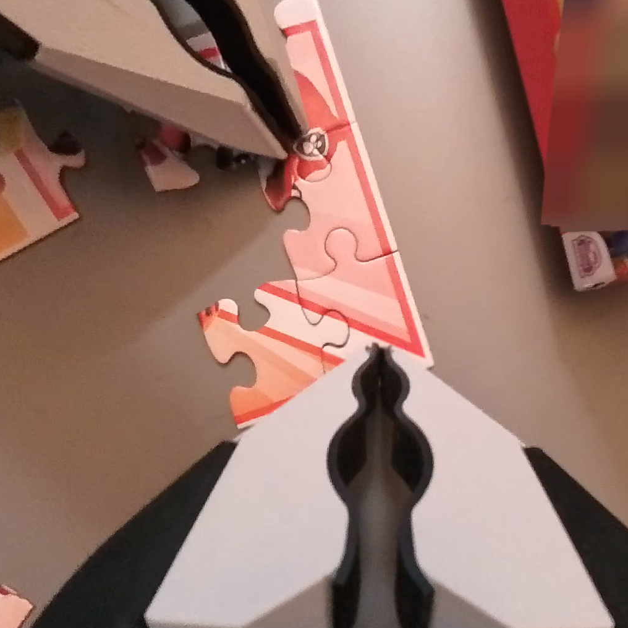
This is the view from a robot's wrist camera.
**Question:** Need depth of pixel (81, 306) from the camera.
A: 0.35 meters
B: 0.17 meters
C: 0.70 meters
D: 1.41 meters
**Answer:** B

**Question:** am i right that pixel (236, 451) is further from camera than pixel (186, 427)
A: No
B: Yes
**Answer:** A

**Question:** distance from camera to pixel (499, 478)?
A: 0.05 meters
B: 0.08 meters
**Answer:** B

**Question:** What's the depth to pixel (46, 33)?
A: 0.40 meters
B: 0.12 meters
C: 0.22 meters
D: 0.73 meters
**Answer:** B

